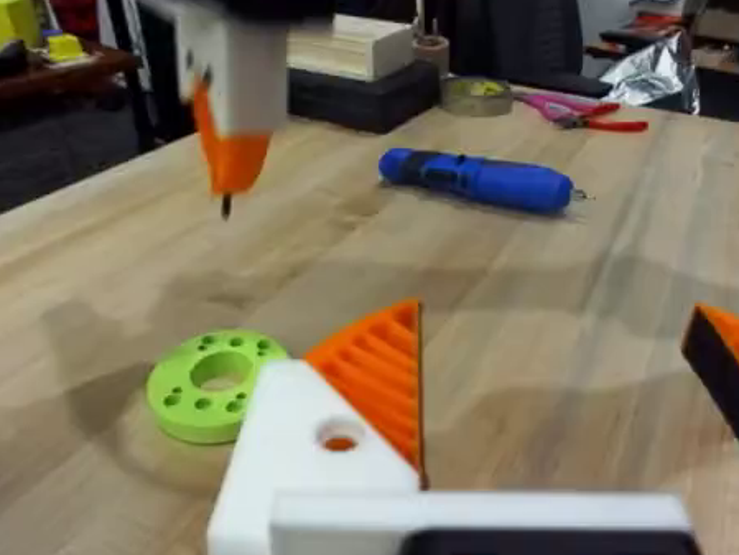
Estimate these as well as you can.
The spot at (622,17) from the spot at (499,433), distance, in m? No need to be exact. 2.16
Could you tell me how far apart the spot at (96,475) and the spot at (306,185) really are, in m? No need to be exact. 0.39
depth of the spot at (306,185)
(in m) No need to be exact. 0.66
